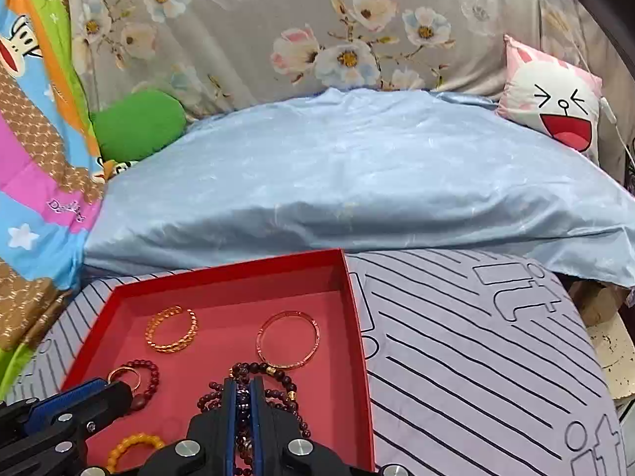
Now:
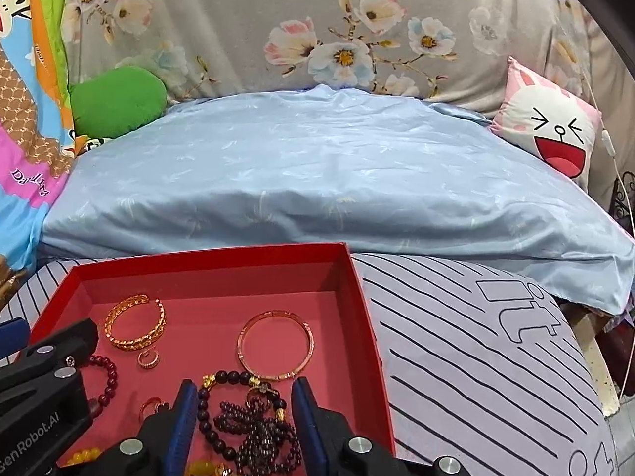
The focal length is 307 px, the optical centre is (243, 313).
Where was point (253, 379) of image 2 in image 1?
[270, 369]
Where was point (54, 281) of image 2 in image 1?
[99, 298]
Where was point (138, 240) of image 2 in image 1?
[172, 256]
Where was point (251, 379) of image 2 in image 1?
[268, 368]
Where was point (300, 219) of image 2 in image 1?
[312, 226]
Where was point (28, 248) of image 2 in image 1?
[72, 270]
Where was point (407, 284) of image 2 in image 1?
[406, 277]
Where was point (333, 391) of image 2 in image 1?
[336, 376]
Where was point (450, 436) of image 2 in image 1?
[440, 407]
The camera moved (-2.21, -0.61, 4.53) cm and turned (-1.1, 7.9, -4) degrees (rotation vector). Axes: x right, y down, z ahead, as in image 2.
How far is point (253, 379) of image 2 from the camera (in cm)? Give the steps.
Same point in image 1: (270, 369)
Lens distortion: small
With the camera's turn undone = (270, 369) rotated by (1.1, -7.9, 4) degrees = (224, 363)
Disparity in x = 224 - 253 = -29 px
Pixels from centre = 224 - 243 = -19 px
Depth = (focal length · move right - pixels from centre · move ahead) / disparity = (307 · (-2.21) - (-19) · 4.53) / (-29) = (-678.47 - (-86.07)) / (-29) = -592.4 / (-29) = 20.4 cm
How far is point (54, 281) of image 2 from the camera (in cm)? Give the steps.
Same point in image 1: (99, 298)
Lens distortion: too large to triangulate
Depth by eye ≈ 33.4 cm
